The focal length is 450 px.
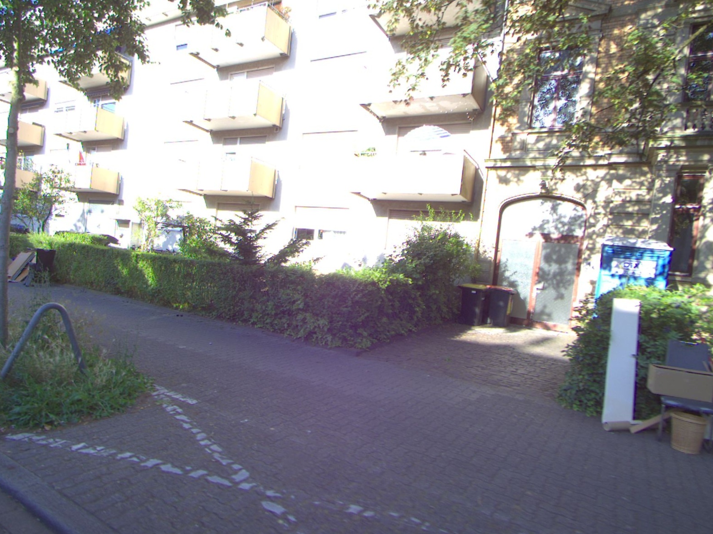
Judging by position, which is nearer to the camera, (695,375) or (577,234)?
(695,375)

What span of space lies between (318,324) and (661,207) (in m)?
8.41

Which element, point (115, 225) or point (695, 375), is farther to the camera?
point (115, 225)

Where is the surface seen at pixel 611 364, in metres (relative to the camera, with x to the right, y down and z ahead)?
(2.98, 1.11, 5.41)

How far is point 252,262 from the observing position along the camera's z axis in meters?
9.29

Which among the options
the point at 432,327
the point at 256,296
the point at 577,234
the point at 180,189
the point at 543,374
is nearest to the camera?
the point at 543,374

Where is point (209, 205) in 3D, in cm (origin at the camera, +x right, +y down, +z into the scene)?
(-647, -260, 1946)

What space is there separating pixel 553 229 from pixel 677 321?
790cm

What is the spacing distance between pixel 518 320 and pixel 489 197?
3613 mm

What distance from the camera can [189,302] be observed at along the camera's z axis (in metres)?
9.45

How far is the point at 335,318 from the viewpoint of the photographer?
746 centimetres

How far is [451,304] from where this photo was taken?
1222cm

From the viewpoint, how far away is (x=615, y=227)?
12.0 m

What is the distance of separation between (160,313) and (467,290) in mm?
7767

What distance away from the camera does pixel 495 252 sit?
13.7 metres

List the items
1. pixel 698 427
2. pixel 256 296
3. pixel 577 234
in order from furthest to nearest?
1. pixel 577 234
2. pixel 256 296
3. pixel 698 427

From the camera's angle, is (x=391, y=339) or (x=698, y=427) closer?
(x=698, y=427)

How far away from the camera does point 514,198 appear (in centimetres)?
1344

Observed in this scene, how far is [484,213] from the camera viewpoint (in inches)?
540

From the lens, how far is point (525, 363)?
8.10m

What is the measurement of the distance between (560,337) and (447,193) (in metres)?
4.73

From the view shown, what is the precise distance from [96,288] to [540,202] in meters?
12.4

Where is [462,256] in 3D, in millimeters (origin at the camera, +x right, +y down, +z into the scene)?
(2784, -253, 12016)
